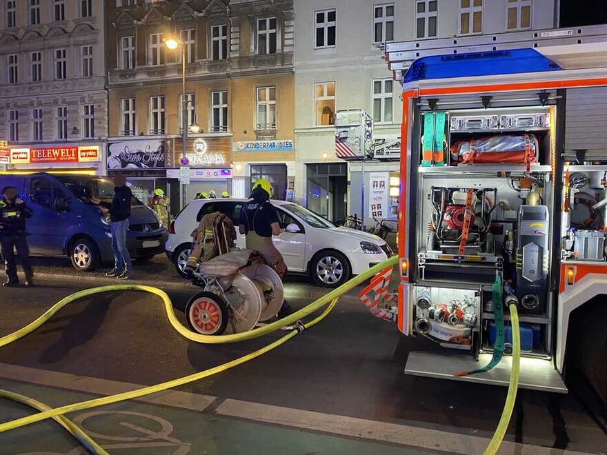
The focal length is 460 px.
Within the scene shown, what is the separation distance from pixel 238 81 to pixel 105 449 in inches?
827

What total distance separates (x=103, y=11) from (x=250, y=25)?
8721 millimetres

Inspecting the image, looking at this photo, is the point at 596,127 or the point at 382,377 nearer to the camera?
the point at 596,127

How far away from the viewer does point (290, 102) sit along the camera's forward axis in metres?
21.6

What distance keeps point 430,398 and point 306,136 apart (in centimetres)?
1830

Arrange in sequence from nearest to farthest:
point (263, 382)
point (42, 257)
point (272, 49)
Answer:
point (263, 382) → point (42, 257) → point (272, 49)

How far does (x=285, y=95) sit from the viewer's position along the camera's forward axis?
21641 mm

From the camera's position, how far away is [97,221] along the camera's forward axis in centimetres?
984

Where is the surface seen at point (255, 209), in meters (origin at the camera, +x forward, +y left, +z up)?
(6.07, 0.63, 0.23)

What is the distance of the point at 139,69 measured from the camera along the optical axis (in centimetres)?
2408

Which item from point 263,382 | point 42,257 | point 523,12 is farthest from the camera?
point 523,12

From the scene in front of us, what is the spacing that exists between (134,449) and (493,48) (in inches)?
169

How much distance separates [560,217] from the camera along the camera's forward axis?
12.7 ft

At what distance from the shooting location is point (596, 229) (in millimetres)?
3932

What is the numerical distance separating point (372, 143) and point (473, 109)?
995 centimetres

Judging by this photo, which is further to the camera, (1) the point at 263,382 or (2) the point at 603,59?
(1) the point at 263,382

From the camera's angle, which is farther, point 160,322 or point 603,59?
point 160,322

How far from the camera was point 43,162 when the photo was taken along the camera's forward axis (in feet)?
85.6

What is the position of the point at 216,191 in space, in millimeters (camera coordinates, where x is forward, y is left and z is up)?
(23188, 4355, 1822)

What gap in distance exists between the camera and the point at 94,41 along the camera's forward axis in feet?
81.6

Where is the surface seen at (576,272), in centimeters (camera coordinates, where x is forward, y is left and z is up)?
(378, -223, -37)

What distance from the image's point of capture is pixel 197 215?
941 cm

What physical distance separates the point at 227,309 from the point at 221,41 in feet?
66.3
